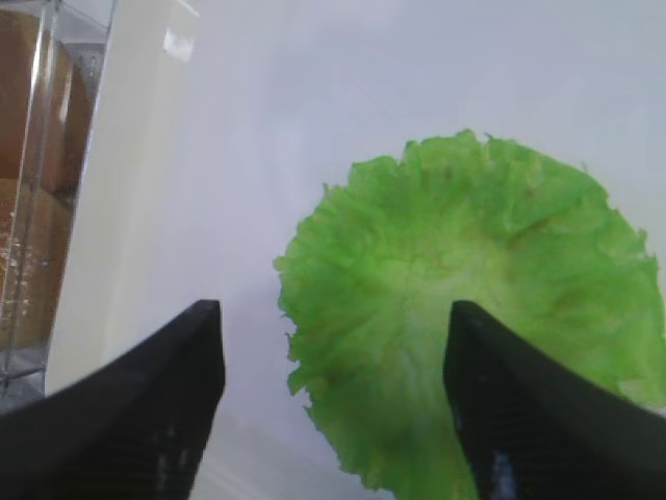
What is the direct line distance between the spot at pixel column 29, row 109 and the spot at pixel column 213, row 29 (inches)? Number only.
3.7

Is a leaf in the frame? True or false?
true

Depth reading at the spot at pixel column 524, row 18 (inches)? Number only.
6.8

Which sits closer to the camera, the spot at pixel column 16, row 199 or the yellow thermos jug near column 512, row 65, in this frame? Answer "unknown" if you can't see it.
unknown

